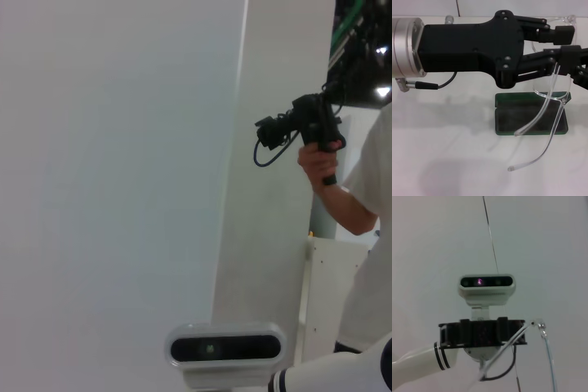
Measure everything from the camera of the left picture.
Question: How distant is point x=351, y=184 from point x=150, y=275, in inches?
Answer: Roughly 21.8 inches

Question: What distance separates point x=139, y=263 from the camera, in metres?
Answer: Roughly 0.791 metres

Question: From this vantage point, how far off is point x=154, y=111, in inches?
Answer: Roughly 31.0 inches

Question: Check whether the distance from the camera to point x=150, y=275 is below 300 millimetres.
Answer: No

